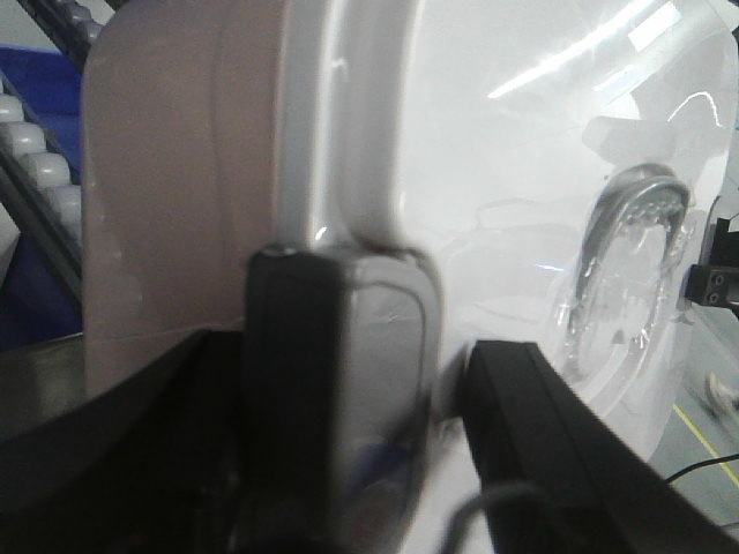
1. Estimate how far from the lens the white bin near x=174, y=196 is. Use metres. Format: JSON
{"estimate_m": 0.108}
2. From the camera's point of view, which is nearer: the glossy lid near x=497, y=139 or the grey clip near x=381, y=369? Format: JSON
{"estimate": "grey clip"}
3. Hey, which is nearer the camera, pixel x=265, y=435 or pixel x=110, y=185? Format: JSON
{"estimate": "pixel x=265, y=435"}
